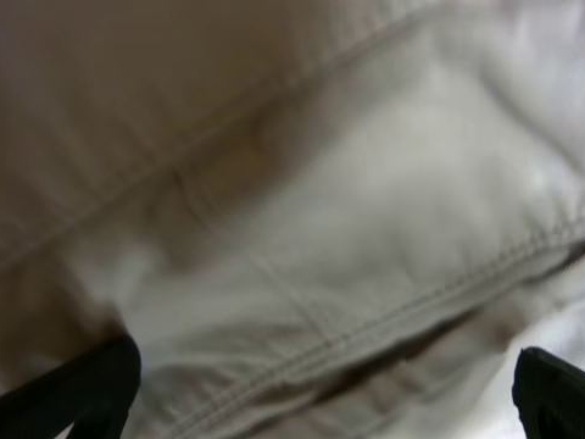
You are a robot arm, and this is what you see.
Q: How far into the scene is pixel (x=257, y=293), counting from the camera? Round it.
A: 10 centimetres.
Q: In this image, which is closer: pixel (x=244, y=354) or pixel (x=126, y=57)?
A: Pixel (x=126, y=57).
Q: what's the real distance pixel (x=257, y=293) to pixel (x=126, y=57)
Round it.
A: 6 centimetres.
Q: How far does the camera sit from pixel (x=171, y=356)? Round it.
A: 10 centimetres.
Q: How far do you reckon pixel (x=525, y=333) is from pixel (x=44, y=345)? Round it.
A: 12 centimetres.
Q: Pixel (x=525, y=333): less than 20 centimetres from camera? (Y/N)
A: Y.
